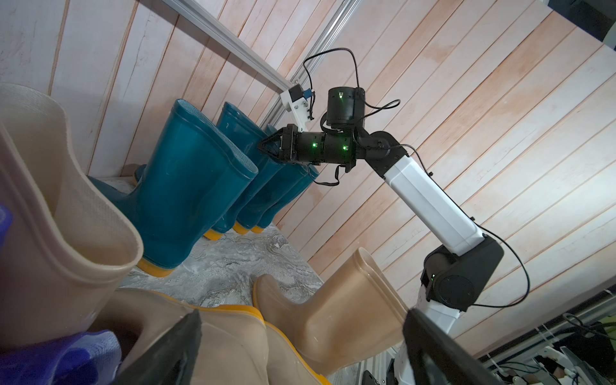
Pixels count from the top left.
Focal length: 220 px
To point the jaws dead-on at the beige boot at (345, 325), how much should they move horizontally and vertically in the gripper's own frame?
The lateral and vertical move bringing the gripper in line with the beige boot at (345, 325) is 7.7 centimetres right and 27.9 centimetres down.
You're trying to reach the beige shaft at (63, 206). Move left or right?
To bring the tool in line with the beige shaft at (63, 206), nudge it left.
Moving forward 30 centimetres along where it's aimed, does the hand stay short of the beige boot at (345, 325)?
no
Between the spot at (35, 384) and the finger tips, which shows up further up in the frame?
In the frame, the finger tips appear further up.
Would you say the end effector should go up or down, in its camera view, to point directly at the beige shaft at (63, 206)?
In the wrist camera frame, the gripper points at the beige shaft at (63, 206) by going up.
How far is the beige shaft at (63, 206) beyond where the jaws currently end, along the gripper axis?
Only counting the approach direction, the beige shaft at (63, 206) is forward of the fingertip plane by 7.6 centimetres.
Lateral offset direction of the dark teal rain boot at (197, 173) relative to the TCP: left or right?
From the hand's current position, the dark teal rain boot at (197, 173) is to the left.
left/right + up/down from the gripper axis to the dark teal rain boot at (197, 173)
The in-plane displacement from the gripper axis to the dark teal rain boot at (197, 173) amounts to 15.8 centimetres left and 2.9 centimetres down.
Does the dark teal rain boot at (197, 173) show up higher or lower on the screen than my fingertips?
The dark teal rain boot at (197, 173) is higher in the image.
